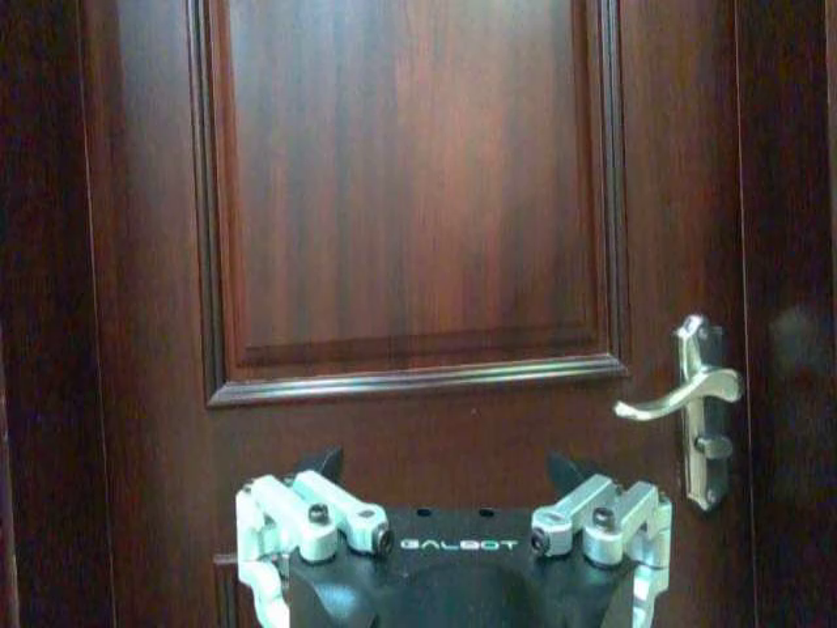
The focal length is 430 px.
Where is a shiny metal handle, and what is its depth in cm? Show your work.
Position in the image: (713, 382)
Opposite edges: (613, 408), (741, 380)
Apparent size = √((741 − 613)² + (408 − 380)²) = 131 px
Actual size ≈ 11.3 cm
Distance from the camera = focal length × actual size / apparent size = 430 × 11.3 / 131 = 37.1 cm
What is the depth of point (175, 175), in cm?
44.9
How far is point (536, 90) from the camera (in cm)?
43.6
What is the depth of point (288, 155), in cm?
44.7
